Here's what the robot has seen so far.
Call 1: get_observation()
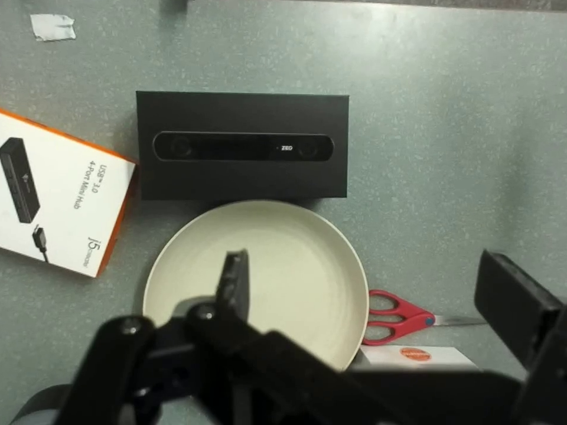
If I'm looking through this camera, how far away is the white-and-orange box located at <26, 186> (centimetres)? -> I'd say 42.3 centimeters.
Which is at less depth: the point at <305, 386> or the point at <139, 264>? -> That's the point at <305, 386>.
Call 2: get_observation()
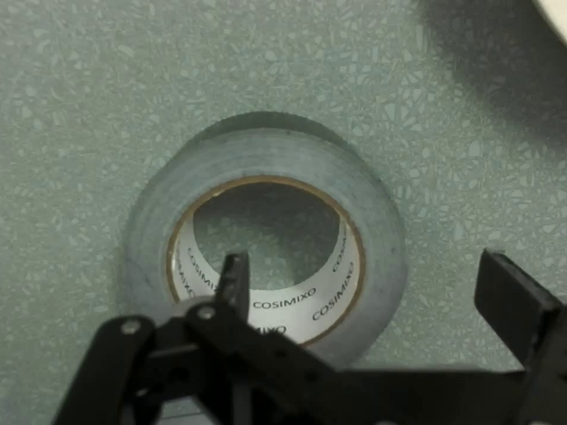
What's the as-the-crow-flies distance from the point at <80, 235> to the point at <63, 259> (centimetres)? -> About 1.8 centimeters.
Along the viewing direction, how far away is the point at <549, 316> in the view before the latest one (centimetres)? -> Roughly 12.2 centimeters.
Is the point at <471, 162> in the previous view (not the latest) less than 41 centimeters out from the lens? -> no
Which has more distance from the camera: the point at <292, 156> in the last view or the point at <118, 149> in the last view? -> I'd go with the point at <118, 149> in the last view.
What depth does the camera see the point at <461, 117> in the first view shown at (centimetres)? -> That's 51.7 centimeters.
